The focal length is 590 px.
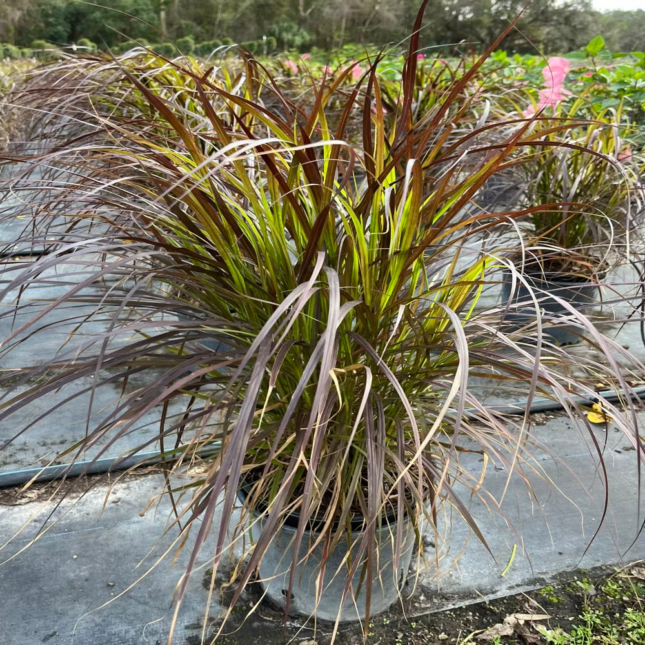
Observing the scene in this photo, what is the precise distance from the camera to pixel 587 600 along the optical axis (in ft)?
3.71

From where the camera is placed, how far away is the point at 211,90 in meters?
1.05

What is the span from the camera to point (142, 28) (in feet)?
56.1

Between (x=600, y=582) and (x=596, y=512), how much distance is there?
0.76ft

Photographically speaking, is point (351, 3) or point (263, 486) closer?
point (263, 486)

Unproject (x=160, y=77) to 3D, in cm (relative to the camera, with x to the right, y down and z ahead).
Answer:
(-55, -84, 202)

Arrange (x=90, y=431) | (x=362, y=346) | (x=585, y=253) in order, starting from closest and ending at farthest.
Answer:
(x=362, y=346) → (x=90, y=431) → (x=585, y=253)

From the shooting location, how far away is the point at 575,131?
2305 mm

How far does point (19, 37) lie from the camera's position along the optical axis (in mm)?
17094

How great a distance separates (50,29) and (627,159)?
1918 centimetres

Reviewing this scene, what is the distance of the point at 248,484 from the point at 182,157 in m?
0.56

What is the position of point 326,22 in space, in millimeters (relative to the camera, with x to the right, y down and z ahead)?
(124, -8837, 17406)

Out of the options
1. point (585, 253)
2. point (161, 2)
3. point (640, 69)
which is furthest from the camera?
point (161, 2)

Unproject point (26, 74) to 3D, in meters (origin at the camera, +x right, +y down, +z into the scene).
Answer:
(-1.42, -1.19, 2.83)

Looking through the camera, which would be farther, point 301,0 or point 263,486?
point 301,0

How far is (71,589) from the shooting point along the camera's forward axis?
1155 mm

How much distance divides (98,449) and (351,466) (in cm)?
97

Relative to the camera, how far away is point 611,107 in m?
2.95

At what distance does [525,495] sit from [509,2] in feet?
55.1

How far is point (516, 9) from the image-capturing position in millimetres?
15273

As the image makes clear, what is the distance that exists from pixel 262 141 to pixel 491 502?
1.10 m

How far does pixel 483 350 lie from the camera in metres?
0.94

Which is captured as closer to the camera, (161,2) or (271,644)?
(271,644)
